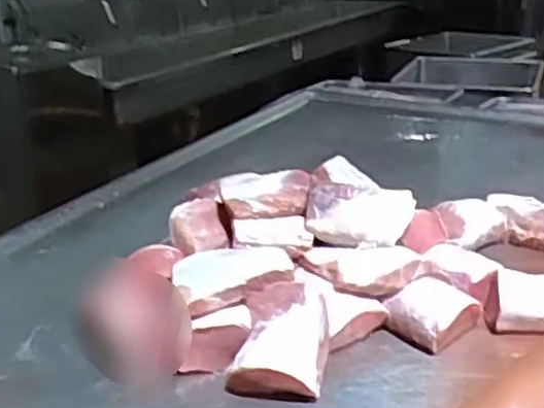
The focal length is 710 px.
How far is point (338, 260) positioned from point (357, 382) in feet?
0.81

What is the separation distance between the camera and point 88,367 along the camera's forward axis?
1051mm

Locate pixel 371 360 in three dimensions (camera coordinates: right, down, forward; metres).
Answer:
(0.142, 0.223, 1.016)

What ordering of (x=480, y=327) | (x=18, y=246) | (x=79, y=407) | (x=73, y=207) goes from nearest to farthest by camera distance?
(x=79, y=407), (x=480, y=327), (x=18, y=246), (x=73, y=207)

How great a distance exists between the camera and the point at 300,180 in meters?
1.26

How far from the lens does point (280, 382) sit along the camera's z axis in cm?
93.7

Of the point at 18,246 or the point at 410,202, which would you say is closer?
the point at 410,202

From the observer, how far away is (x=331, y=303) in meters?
1.08

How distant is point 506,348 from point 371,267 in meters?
0.24

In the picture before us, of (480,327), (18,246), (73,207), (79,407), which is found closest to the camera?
(79,407)

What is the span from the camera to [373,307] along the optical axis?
108.1 cm

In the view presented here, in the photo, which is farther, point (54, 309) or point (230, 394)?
point (54, 309)

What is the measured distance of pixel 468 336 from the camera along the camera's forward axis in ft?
3.49

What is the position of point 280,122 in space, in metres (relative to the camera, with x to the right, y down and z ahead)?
(0.030, -0.279, 2.424)

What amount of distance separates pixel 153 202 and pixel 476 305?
957 mm

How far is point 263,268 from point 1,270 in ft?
2.07

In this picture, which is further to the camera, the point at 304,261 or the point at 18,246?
the point at 18,246

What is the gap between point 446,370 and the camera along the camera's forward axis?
3.213 ft

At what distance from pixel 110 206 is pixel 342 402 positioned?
35.18 inches

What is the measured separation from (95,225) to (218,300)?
25.75 inches

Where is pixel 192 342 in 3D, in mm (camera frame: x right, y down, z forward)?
(-111, 194, 1007)

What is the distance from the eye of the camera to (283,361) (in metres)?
0.94

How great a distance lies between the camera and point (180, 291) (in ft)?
3.37
